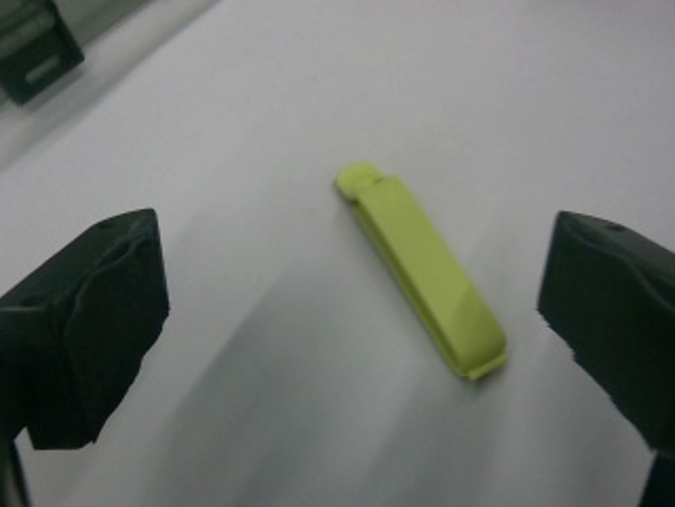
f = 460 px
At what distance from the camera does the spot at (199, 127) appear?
0.147 m
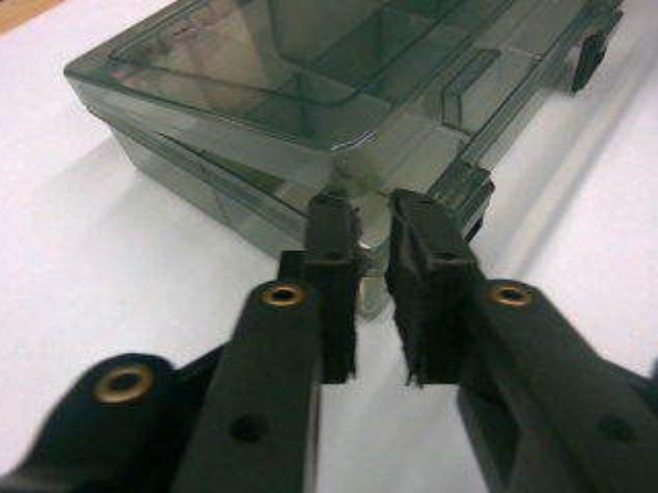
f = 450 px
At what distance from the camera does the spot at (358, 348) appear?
0.137 m
